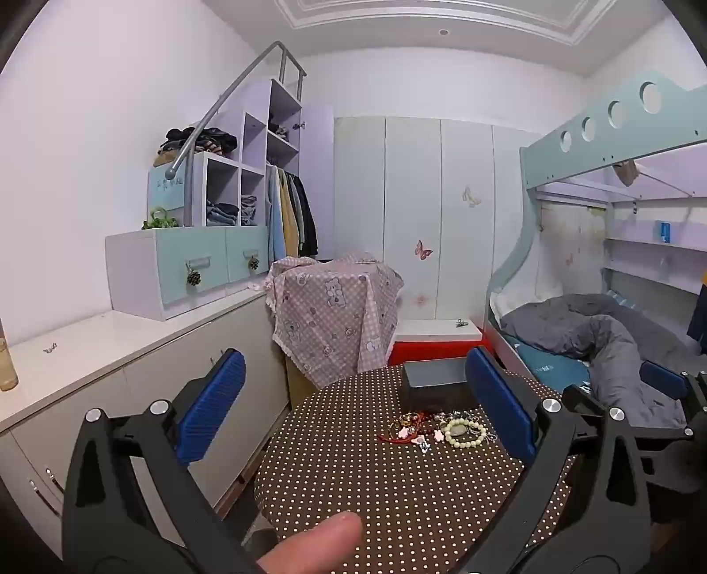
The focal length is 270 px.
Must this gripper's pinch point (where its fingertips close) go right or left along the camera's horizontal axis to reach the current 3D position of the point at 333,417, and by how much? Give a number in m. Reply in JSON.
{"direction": "left", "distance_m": 0.037}

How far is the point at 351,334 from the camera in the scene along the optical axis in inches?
47.23

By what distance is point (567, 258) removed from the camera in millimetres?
1644

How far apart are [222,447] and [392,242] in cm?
158.2

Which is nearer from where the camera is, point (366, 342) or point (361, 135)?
point (366, 342)

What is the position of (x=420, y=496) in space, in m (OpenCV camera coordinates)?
(0.083, 0.283, 0.252)

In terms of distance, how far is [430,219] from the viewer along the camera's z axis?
5.916ft

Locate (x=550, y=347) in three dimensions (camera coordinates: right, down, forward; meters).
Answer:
(1.004, 0.383, 1.104)

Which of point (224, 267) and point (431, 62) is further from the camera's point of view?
point (431, 62)

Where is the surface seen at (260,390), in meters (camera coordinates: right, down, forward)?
(-0.427, 0.527, 1.102)

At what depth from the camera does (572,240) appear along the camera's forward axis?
1.615 m

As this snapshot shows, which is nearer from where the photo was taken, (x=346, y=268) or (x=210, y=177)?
(x=210, y=177)

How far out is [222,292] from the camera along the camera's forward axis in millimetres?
1012

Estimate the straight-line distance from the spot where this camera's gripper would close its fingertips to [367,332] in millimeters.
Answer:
1046

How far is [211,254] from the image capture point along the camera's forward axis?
936mm

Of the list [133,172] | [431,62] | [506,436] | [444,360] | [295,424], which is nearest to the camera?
[506,436]

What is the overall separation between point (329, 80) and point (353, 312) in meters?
1.775

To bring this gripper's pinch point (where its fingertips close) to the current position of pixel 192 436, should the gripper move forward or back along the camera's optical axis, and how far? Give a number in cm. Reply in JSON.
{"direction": "back", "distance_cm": 6.8}

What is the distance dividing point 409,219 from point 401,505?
5.725 ft

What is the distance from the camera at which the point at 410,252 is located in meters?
1.858

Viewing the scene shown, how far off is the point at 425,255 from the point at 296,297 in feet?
3.265

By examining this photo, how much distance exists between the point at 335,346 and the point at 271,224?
2.322 ft

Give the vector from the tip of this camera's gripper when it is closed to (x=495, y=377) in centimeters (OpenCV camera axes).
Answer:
(5.0, 0.3, -4.7)

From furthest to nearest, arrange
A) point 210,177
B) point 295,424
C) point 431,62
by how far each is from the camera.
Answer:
1. point 431,62
2. point 210,177
3. point 295,424

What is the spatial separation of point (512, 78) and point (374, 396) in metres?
2.414

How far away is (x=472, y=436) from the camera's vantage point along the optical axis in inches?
14.01

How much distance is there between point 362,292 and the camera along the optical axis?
3.881 feet
